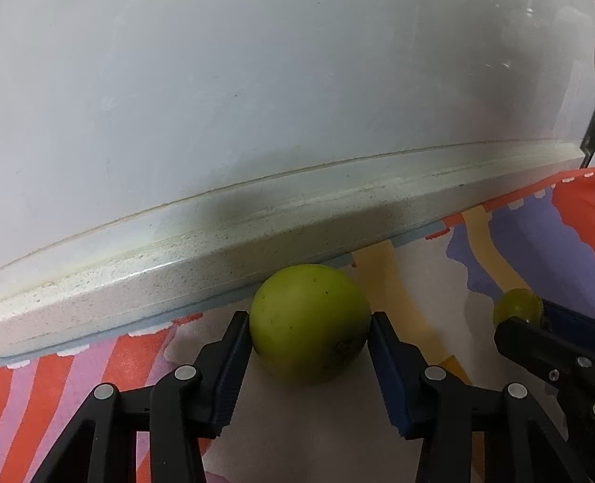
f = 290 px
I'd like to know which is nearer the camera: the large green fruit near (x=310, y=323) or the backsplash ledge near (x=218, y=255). the large green fruit
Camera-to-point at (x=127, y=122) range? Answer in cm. about 8.2 centimetres
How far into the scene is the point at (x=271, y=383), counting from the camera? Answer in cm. about 11.8 centimetres
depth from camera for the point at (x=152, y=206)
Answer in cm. about 11.0 centimetres
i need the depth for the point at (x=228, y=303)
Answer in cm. about 13.6 centimetres
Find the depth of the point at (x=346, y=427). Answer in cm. about 10.4 centimetres
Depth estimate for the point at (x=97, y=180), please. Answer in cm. about 9.1 centimetres
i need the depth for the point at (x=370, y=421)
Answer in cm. about 10.6 centimetres
